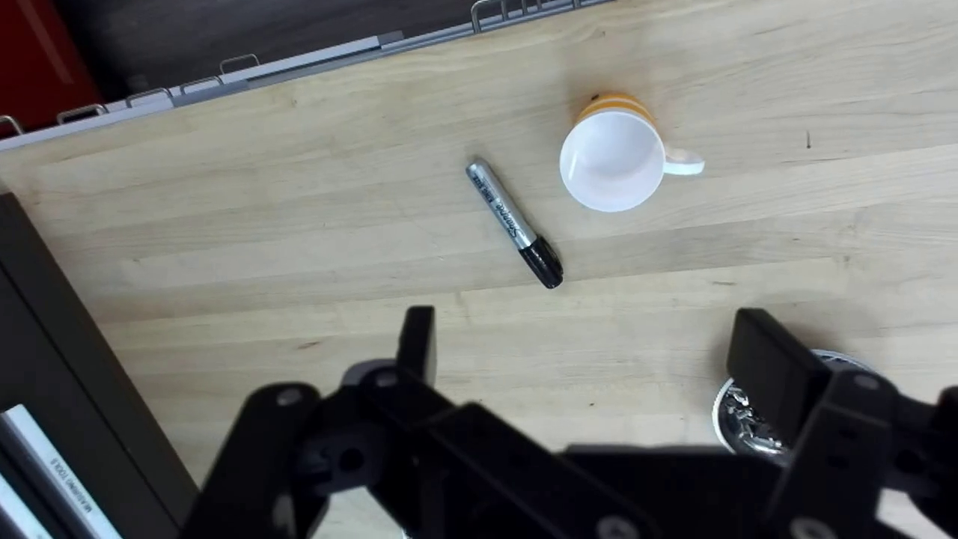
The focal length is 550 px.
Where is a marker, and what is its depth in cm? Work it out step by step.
Location: (515, 222)
Opposite edges: (470, 163), (560, 283)
Size in the image = √((560 − 470)² + (283 − 163)²) = 150 px
Real size ≈ 13.9 cm
Distance = focal length × real size ÷ size in the image = 550 × 13.9 ÷ 150 = 51.0 cm
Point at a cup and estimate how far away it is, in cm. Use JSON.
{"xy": [612, 161], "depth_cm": 39.3}
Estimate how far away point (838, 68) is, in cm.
39.8
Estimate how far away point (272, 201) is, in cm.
56.8
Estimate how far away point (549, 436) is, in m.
0.635
